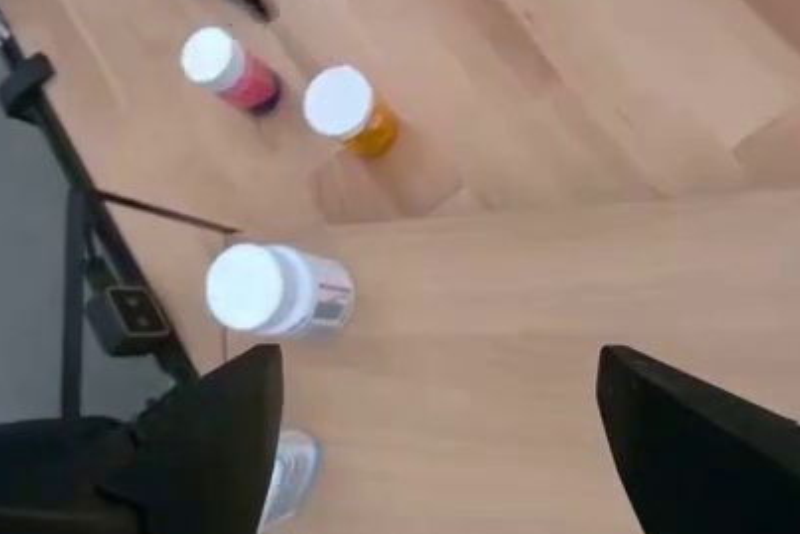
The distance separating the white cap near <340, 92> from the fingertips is 316mm.
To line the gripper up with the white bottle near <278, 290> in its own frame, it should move 63mm to the left and 69mm down.
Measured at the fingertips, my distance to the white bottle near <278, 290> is 216mm.
